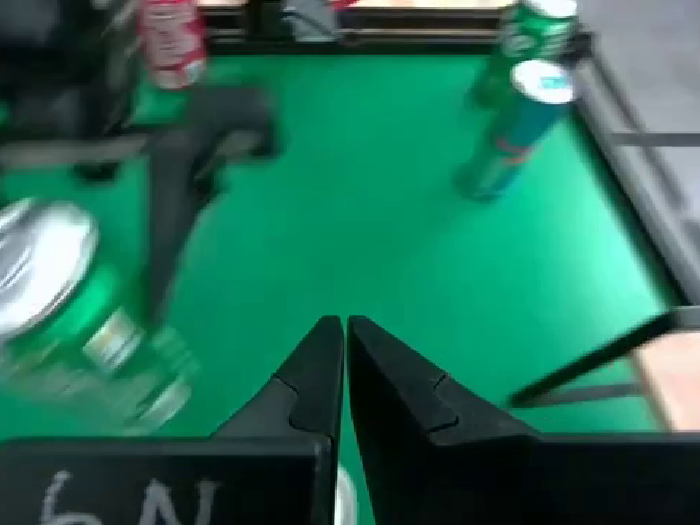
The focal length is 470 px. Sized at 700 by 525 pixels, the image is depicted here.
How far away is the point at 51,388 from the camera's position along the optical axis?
7.03 inches

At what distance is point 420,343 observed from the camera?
41.9 cm

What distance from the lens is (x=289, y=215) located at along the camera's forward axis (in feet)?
1.505

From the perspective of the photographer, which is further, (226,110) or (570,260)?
(570,260)

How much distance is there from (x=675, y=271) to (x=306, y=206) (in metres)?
0.365

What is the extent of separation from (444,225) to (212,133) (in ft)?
1.085

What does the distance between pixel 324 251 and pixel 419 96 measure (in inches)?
9.82

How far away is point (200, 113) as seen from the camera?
19.1 cm

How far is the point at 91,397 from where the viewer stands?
0.650 ft

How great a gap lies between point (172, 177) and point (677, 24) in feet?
9.422

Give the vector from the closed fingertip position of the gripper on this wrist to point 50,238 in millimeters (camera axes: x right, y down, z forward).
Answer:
(-109, -26, 52)

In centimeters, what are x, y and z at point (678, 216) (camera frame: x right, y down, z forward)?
(112.4, -15.9, 172.2)

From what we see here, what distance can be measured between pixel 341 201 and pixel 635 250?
1.000ft

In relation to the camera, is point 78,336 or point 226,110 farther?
point 226,110

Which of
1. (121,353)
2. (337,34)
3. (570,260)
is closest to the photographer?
(121,353)

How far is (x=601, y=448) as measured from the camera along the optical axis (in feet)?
0.122

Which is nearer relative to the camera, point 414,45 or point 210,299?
point 210,299

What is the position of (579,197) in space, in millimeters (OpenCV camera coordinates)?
(246, -70, 534)

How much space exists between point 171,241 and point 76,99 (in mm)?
71

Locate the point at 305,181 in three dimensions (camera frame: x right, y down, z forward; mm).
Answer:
(-46, -83, 482)

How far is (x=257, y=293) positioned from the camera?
1.356 ft

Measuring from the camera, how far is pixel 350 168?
50.1 centimetres

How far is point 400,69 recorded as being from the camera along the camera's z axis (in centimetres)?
59.2

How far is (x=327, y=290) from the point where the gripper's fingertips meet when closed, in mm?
318

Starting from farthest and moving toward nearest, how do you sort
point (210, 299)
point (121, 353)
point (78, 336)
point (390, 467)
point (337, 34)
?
point (337, 34) > point (210, 299) > point (121, 353) > point (78, 336) > point (390, 467)

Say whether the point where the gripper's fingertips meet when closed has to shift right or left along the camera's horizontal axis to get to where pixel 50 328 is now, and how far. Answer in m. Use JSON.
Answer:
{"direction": "left", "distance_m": 0.103}

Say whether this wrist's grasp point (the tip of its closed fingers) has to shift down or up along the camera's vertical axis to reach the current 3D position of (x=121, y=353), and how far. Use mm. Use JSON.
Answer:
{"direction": "down", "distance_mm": 20}
